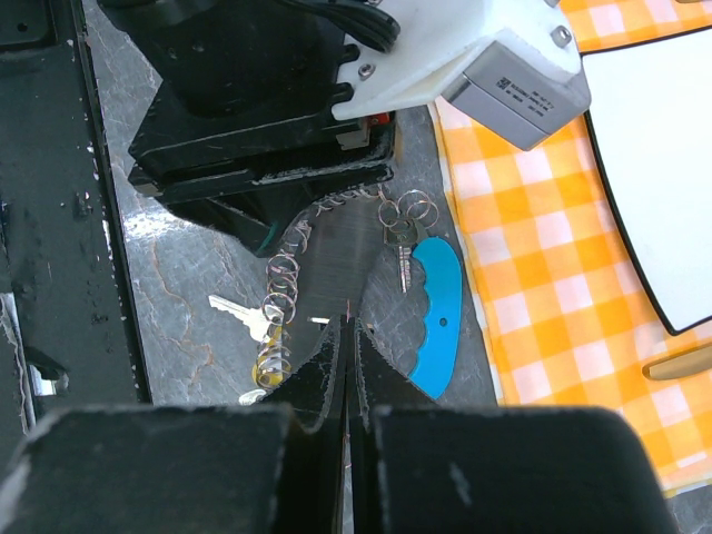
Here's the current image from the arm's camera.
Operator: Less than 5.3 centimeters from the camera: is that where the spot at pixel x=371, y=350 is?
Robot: No.
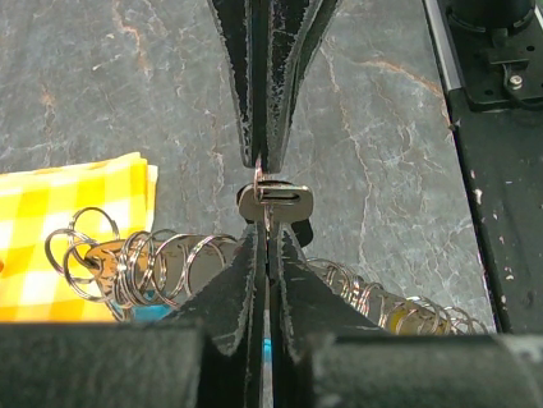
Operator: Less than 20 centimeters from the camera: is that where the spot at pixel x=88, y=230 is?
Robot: No.
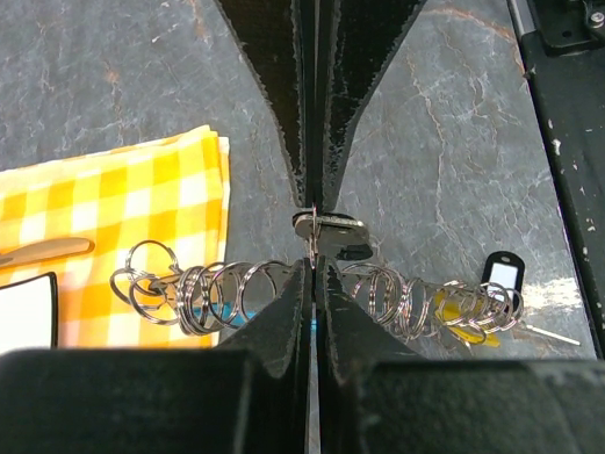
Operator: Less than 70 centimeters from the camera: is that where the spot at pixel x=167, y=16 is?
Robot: Yes.
